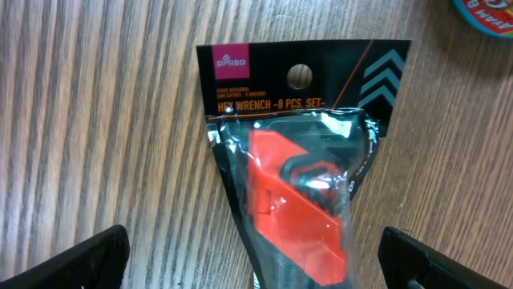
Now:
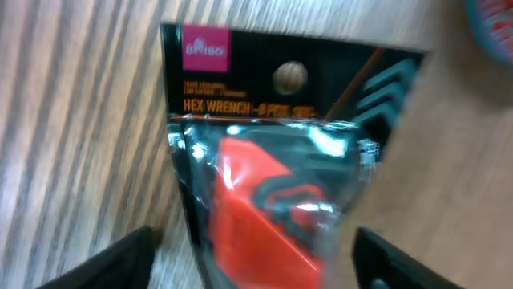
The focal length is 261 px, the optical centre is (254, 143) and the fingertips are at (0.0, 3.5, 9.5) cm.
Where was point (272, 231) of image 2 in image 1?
[299, 198]
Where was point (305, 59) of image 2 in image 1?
[311, 59]
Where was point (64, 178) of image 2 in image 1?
[131, 176]
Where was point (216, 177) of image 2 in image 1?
[250, 162]
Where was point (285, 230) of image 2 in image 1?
[310, 197]
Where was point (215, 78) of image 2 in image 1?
[240, 83]
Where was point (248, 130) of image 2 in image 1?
[271, 122]
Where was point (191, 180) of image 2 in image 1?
[229, 166]
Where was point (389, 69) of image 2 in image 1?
[382, 58]
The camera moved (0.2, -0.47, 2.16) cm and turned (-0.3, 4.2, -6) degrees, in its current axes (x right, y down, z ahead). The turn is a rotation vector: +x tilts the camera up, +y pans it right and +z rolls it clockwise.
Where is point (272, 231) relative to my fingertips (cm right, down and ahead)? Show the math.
Same point in image 1: (299, 198)
Lens distortion: small
Without the rotation = (299, 198) rotated by (0.3, -4.2, 6) degrees = (274, 199)
Parallax in y = 199 - 231 = -32 px
Pixels from centre = 199 - 143 = 56 px
Depth = (focal length × move down - pixels from centre × move ahead) / parallax = (261 × (-0.47) - 56 × 2.16) / (-32) = (-122.67 - 120.96) / (-32) = -243.63 / (-32) = 7.6 cm
Right of the camera = (x - centre x) × depth / focal length = (272 - 254) × 7.6 / 261 = 0.5 cm
Down from the camera = (y - centre y) × depth / focal length = (231 - 143) × 7.6 / 261 = 2.6 cm
Offset = (right, down, depth) - fingertips = (0.5, 2.6, 7.6) - (0.0, 3.5, 9.5) = (0.5, -0.9, -1.9) cm
If I closed now, would that point be between the fingertips? maybe
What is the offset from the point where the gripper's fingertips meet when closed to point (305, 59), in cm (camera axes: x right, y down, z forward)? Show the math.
Same point in image 1: (311, 59)
Lens distortion: small
Without the rotation = (311, 59) rotated by (0.3, -4.2, 6) degrees = (300, 64)
Parallax in x = 300 - 305 = -5 px, too small to triangulate
Depth by eye ≈ 8.2 cm
Right of the camera = (x - centre x) × depth / focal length = (305 - 254) × 8.2 / 261 = 1.6 cm
Down from the camera = (y - centre y) × depth / focal length = (59 - 143) × 8.2 / 261 = -2.6 cm
Offset = (right, down, depth) - fingertips = (1.6, -2.6, 8.2) - (0.0, 3.5, 9.5) = (1.6, -6.1, -1.3) cm
If I closed now, would that point be between the fingertips? no
